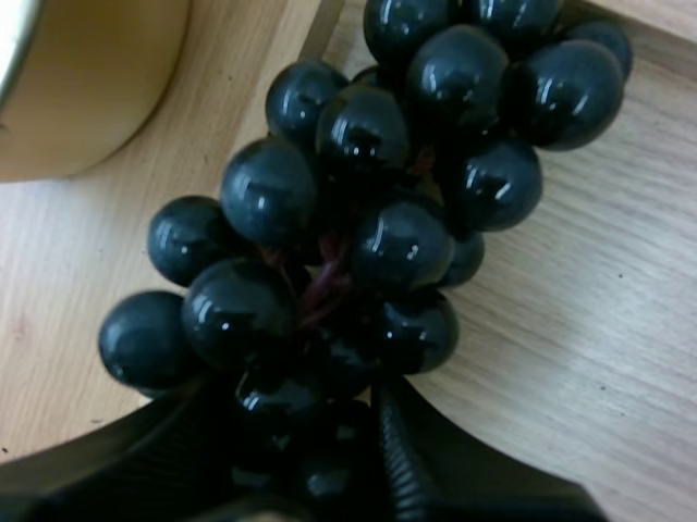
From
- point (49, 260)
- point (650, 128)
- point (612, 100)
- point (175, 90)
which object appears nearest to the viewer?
point (612, 100)

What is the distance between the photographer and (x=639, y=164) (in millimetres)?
106

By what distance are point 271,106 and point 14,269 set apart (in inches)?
5.72

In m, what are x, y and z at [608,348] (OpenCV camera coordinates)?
(0.071, 0.023, 0.115)

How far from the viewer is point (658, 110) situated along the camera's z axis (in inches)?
4.06

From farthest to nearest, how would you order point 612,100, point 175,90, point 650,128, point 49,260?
1. point 49,260
2. point 175,90
3. point 650,128
4. point 612,100

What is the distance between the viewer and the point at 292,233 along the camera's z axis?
7.9 centimetres

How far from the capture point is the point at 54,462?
0.198 ft

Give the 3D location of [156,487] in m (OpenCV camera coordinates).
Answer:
(-0.033, 0.038, 0.070)

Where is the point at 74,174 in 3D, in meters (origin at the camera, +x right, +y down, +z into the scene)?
(-0.102, -0.034, 0.154)

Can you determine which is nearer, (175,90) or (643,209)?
(643,209)

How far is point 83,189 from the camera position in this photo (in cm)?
15.4

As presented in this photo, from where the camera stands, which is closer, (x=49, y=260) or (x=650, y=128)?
(x=650, y=128)

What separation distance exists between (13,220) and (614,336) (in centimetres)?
21.3

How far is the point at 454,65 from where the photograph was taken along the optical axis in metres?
0.075

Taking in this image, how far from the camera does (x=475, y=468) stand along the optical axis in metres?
0.058

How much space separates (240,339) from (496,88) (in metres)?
0.066

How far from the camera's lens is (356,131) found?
0.076m

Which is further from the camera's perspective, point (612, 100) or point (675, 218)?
point (675, 218)

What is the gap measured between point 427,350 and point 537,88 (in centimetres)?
5.5

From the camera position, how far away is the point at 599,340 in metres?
0.116

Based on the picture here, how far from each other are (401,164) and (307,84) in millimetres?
27

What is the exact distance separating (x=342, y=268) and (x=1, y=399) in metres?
0.181
